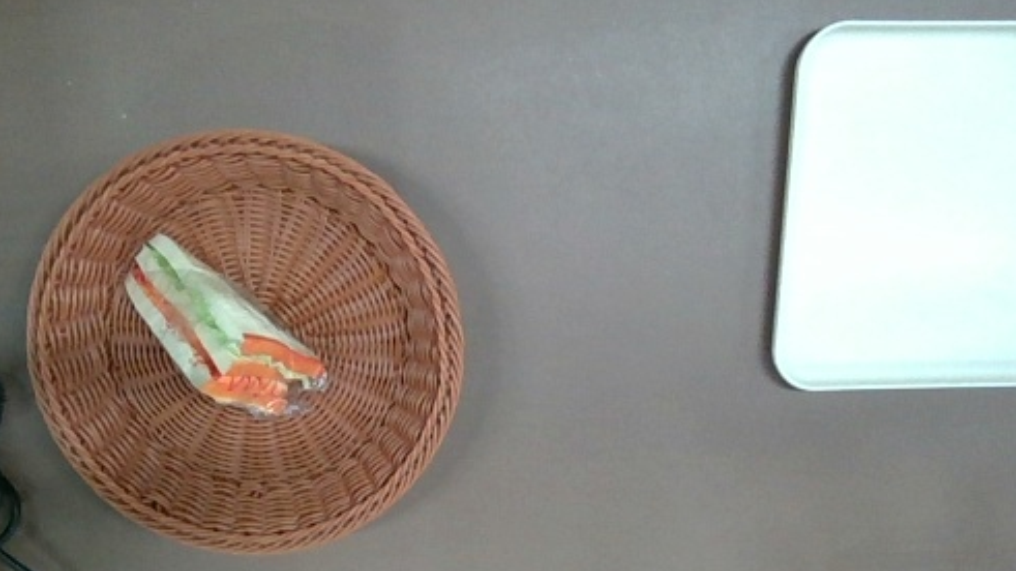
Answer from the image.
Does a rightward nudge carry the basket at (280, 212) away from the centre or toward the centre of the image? Toward the centre.
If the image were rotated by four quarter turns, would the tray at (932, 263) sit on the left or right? Right.
